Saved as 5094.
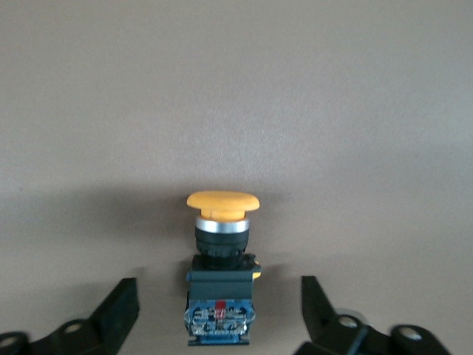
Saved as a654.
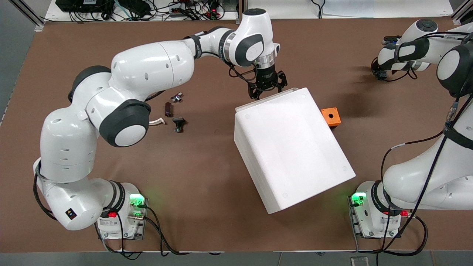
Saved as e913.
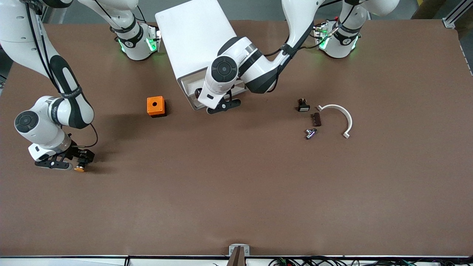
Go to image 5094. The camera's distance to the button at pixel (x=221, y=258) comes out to 15.2 cm.
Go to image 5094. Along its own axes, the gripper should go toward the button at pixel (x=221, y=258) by 0.2 cm to the right and 1.8 cm up.
